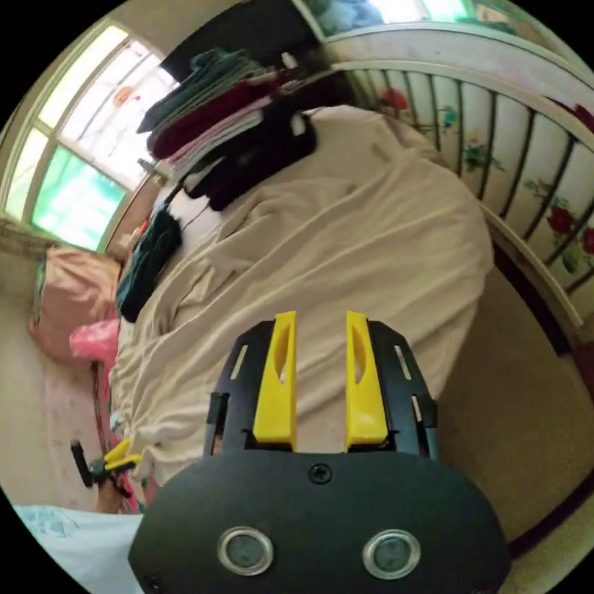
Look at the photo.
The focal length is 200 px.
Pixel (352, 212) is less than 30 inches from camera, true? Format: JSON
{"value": true}
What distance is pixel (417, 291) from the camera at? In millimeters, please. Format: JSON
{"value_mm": 236}
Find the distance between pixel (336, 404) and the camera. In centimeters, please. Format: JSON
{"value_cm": 23.6}
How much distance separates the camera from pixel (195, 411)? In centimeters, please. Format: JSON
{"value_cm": 35.4}
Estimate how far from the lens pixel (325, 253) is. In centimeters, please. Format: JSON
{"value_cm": 32.4}
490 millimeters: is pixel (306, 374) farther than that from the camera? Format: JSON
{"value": false}
